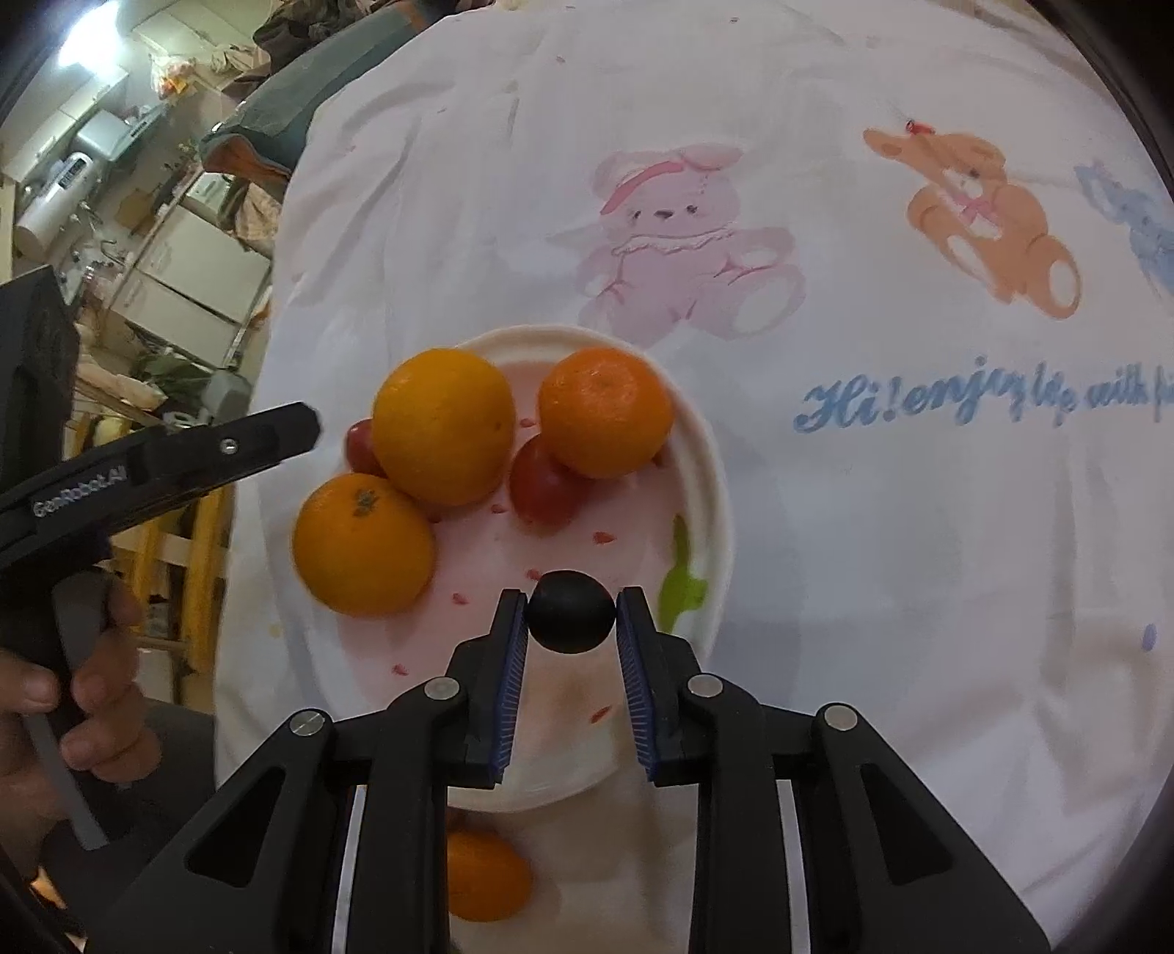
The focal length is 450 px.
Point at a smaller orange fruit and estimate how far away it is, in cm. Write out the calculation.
Position in the image: (605, 409)
Edge pixels: (550, 372), (656, 452)
Size in the image = √((656 - 550)² + (452 - 372)²) = 133 px
Real size ≈ 4.3 cm
Distance = focal length × real size / size in the image = 450 × 4.3 / 133 = 14.5 cm
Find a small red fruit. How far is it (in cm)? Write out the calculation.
Position in the image: (548, 492)
Edge pixels: (513, 462), (574, 515)
Size in the image = √((574 - 513)² + (515 - 462)²) = 81 px
Real size ≈ 3.0 cm
Distance = focal length × real size / size in the image = 450 × 3.0 / 81 = 16.7 cm
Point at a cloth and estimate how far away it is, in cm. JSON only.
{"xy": [935, 395], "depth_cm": 11.4}
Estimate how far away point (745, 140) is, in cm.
18.1
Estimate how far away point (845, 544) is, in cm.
12.4
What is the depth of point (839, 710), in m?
0.064
